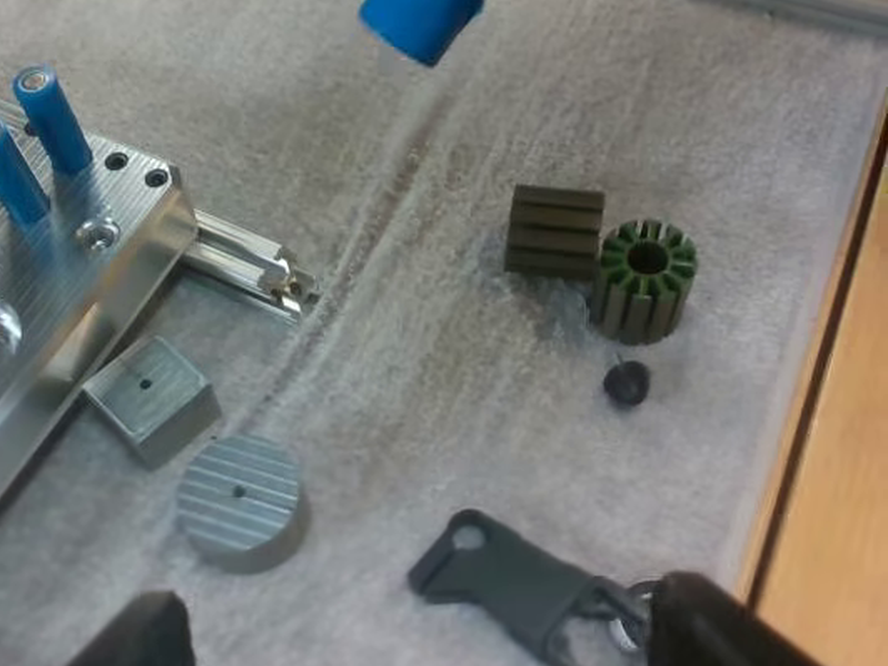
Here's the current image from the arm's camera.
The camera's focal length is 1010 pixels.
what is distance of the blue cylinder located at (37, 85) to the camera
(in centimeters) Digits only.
41.6
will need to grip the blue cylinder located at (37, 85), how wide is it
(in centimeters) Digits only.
1.7
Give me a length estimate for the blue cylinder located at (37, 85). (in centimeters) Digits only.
4.9
